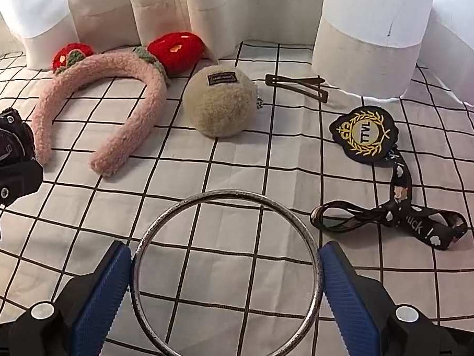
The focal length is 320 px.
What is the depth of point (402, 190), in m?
0.235
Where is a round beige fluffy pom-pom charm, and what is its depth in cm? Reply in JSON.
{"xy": [221, 99], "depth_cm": 26.0}
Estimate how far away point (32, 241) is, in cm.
23.1
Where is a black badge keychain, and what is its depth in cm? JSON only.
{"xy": [366, 132], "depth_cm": 26.1}
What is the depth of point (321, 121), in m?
0.291
